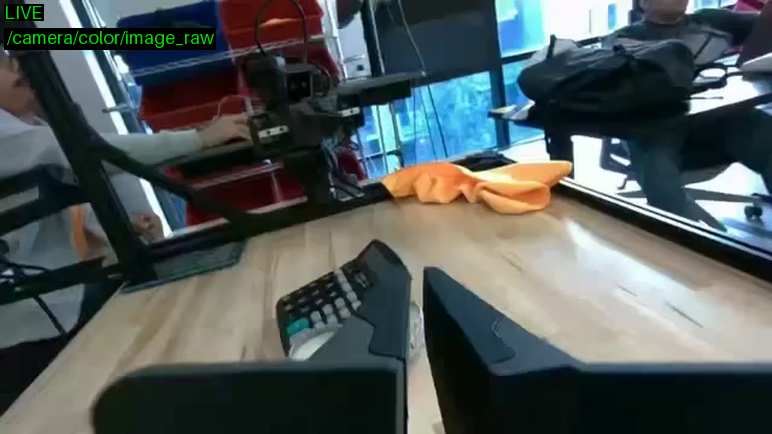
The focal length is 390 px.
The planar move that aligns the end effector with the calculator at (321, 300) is 8.1 centimeters left and 17.6 centimeters down.
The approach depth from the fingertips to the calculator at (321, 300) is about 26.5 centimeters.
